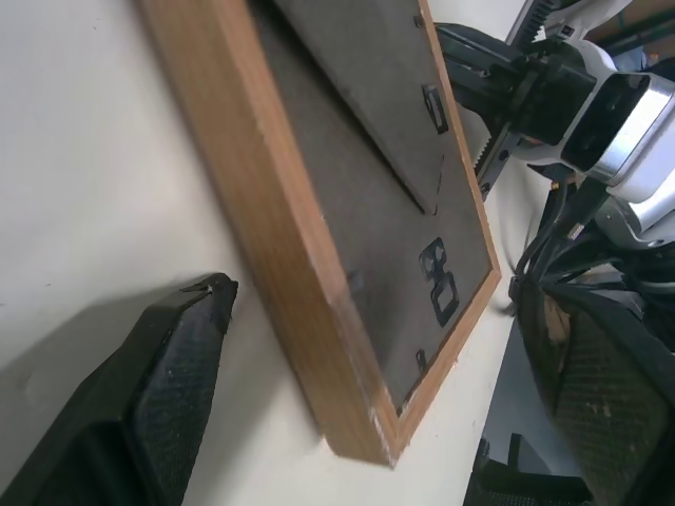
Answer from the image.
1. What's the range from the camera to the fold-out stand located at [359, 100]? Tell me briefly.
Around 109 mm.
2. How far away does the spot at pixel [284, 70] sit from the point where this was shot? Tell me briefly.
That's 92 mm.
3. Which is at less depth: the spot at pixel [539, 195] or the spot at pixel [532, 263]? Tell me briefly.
The spot at pixel [532, 263] is in front.
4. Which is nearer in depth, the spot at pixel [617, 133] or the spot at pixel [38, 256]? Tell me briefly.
I'd say the spot at pixel [38, 256].
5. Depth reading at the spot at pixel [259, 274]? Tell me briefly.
Approximately 107 mm.
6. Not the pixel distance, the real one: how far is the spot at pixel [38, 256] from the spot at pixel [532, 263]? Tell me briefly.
About 243 mm apart.
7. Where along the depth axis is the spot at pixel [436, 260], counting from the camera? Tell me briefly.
The camera is 142 mm from the spot at pixel [436, 260].
